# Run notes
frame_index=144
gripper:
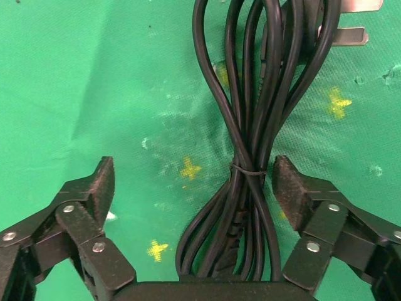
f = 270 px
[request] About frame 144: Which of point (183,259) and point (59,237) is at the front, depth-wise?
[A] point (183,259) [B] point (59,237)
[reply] [B]
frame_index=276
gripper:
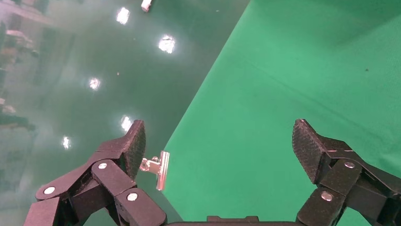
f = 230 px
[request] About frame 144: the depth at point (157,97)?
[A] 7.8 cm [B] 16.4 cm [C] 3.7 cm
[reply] [B]
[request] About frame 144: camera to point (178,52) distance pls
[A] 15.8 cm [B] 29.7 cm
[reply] [A]
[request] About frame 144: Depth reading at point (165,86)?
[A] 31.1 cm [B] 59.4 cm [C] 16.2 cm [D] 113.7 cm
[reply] [C]
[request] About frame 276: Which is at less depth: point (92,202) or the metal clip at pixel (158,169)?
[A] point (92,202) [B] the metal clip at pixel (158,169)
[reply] [A]
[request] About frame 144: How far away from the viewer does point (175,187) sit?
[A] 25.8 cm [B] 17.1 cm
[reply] [B]
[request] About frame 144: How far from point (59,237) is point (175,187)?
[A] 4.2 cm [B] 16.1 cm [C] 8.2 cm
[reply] [C]
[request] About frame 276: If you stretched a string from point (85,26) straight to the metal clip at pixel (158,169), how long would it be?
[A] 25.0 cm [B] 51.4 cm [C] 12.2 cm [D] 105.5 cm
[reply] [B]
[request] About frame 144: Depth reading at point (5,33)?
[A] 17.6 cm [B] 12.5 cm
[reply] [A]
